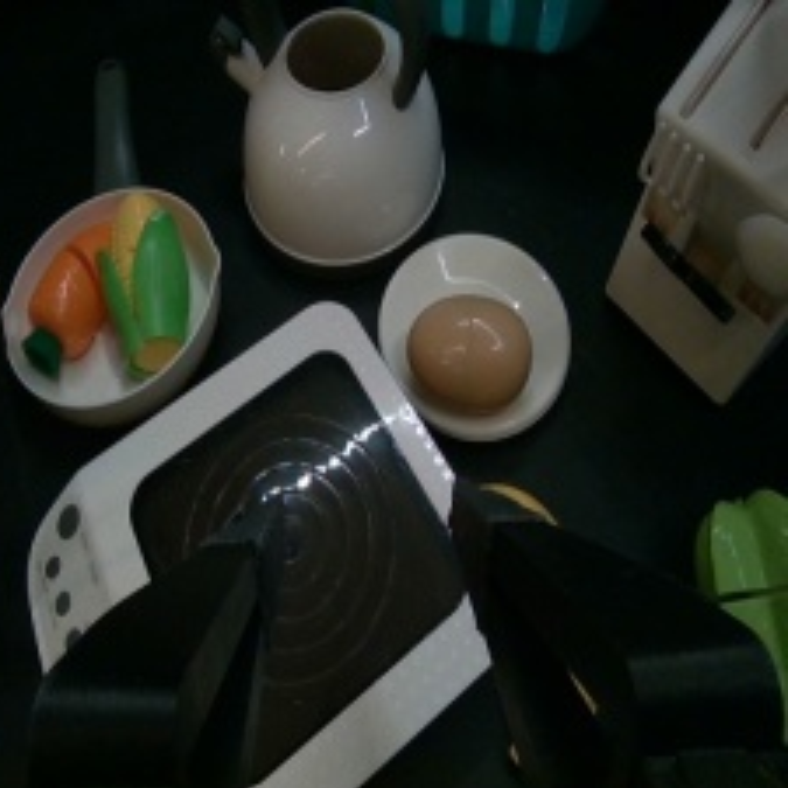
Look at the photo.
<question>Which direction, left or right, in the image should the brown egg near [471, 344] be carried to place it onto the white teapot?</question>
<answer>left</answer>
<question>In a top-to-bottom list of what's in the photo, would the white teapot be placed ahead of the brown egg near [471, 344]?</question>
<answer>yes</answer>
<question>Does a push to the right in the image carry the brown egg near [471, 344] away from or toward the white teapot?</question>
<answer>away from</answer>
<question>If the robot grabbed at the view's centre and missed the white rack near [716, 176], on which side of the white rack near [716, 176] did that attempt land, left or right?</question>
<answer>left</answer>
